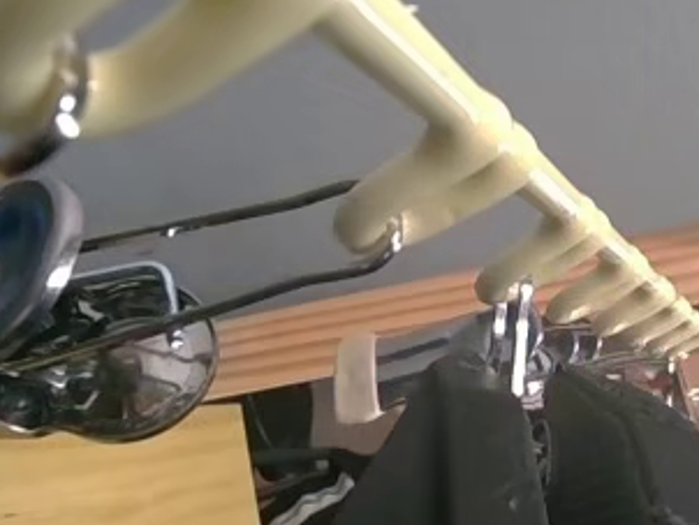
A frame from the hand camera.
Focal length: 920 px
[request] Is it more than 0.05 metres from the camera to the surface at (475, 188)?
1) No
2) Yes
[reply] 2
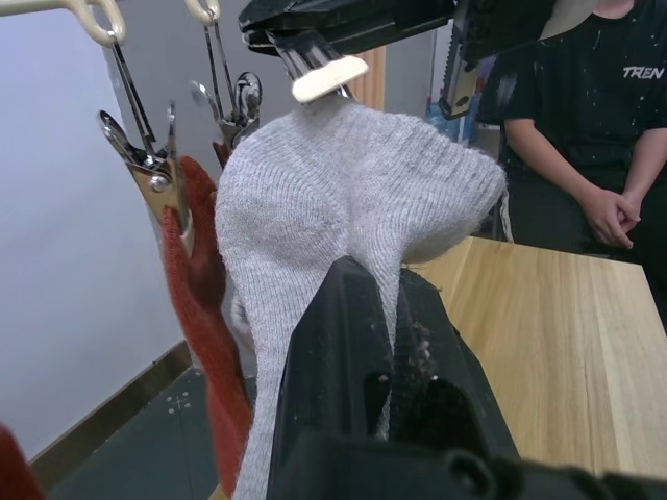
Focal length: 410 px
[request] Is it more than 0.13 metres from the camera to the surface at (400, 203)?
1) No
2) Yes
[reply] 1
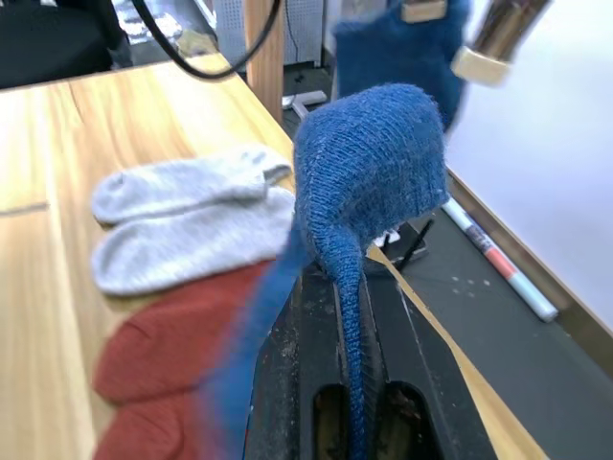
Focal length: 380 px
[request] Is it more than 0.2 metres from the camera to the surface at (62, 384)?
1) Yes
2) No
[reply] 1
